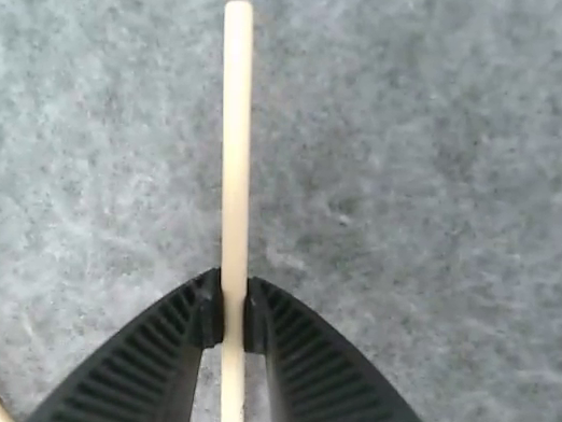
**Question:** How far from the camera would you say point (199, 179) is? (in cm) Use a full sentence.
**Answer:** In this image, the depth of point (199, 179) is roughly 13.9 cm.

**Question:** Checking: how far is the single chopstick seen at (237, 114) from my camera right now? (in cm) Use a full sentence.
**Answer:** In camera coordinates, the single chopstick seen at (237, 114) has a depth of 11.5 cm.

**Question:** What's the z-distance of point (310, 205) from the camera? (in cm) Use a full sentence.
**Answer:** Relative to the camera, point (310, 205) sits at a depth of 13.0 cm.

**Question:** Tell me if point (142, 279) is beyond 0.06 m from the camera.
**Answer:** Yes

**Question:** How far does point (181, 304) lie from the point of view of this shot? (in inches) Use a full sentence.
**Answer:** Seen from the camera, point (181, 304) lies at a depth of 4.5 in.

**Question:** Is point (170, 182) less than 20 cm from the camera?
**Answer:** Yes

